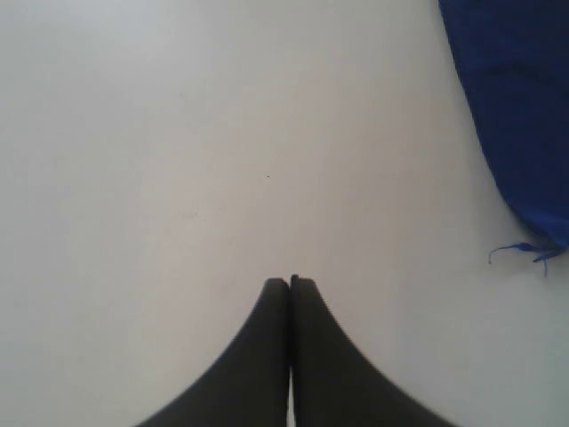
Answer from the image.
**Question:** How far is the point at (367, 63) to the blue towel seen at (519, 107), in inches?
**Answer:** 4.1 inches

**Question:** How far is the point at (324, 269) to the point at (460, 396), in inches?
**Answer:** 4.2 inches

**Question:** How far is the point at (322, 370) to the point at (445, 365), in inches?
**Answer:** 8.9 inches

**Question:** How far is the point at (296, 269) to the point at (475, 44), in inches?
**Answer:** 7.8 inches

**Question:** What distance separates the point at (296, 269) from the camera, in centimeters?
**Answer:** 28.7 centimeters

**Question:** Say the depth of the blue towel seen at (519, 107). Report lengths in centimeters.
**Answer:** 29.4 centimeters

